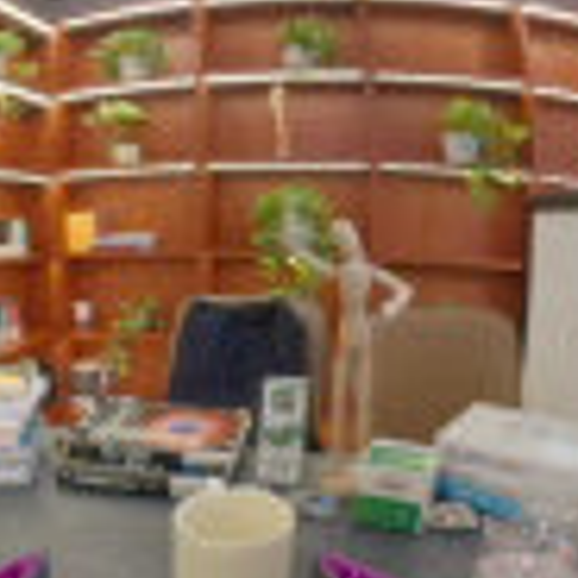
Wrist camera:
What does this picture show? It shows a cluttered table with a posed mannequin figure and a mug, in front of wooden shelves decorated with green plants.
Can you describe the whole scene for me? A cluttered grey table holds a pale mug, a jointed mannequin figure, several boxes and some stacked items. Behind it are two chairs, one with dark fabric over its back. Reddish-brown wooden shelves with potted green plants fill the background.
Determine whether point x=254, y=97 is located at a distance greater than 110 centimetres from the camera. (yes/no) Yes.
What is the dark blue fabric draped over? The back of a chair.
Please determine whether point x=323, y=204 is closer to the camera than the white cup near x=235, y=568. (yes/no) No.
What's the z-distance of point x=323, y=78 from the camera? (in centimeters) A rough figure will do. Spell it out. Two hundred forty-one centimetres.
